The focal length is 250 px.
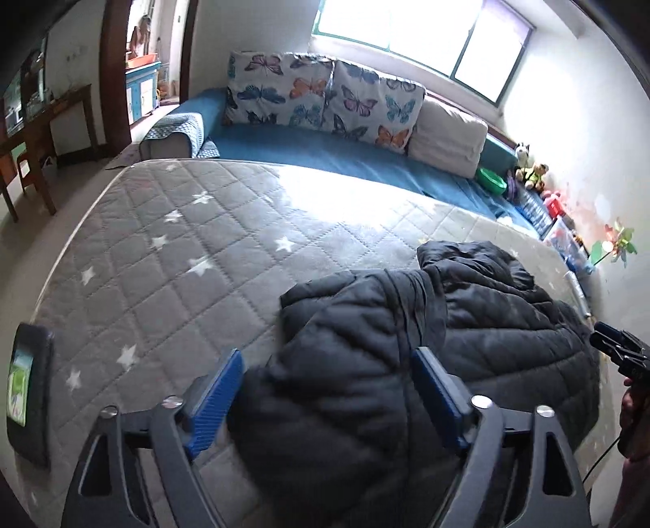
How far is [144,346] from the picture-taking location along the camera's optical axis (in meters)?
0.173

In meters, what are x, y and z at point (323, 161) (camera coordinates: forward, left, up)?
(1.066, 0.014, 0.558)

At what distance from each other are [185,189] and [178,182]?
0.088 feet

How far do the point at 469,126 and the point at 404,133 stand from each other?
1.717 feet

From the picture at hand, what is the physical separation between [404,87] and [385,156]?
1.578ft

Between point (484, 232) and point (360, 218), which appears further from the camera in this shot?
point (484, 232)

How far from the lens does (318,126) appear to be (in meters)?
1.268

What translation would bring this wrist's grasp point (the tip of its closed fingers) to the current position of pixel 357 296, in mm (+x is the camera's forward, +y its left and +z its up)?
(49, -23, 24)

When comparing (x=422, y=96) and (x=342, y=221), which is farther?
(x=422, y=96)

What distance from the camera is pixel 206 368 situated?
179 millimetres

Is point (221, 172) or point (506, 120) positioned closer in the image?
point (221, 172)

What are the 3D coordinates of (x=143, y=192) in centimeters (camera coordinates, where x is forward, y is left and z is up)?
(28.9, 28.0, 13.6)

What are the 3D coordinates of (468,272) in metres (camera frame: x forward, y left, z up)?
(0.227, -0.145, 0.010)

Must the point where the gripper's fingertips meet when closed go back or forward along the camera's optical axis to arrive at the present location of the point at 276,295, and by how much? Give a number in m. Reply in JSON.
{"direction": "forward", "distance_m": 0.108}

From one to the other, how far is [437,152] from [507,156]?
2.617ft

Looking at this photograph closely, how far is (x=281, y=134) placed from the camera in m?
1.154

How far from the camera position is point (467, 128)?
1.267 m

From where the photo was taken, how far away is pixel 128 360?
0.525 feet

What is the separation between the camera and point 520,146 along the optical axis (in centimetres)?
148.5

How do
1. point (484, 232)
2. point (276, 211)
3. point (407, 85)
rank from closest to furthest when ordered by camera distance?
point (276, 211)
point (484, 232)
point (407, 85)

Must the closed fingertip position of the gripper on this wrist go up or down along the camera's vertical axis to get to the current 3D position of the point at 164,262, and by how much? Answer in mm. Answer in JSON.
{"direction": "up", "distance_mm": 56}

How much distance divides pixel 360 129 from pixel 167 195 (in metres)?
1.319

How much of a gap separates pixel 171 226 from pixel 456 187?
1.562 metres

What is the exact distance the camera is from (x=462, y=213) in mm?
443

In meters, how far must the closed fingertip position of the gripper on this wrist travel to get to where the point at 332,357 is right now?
0.022

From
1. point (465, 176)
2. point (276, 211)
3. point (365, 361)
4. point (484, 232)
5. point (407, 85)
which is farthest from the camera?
point (465, 176)

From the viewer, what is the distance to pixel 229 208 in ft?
0.992
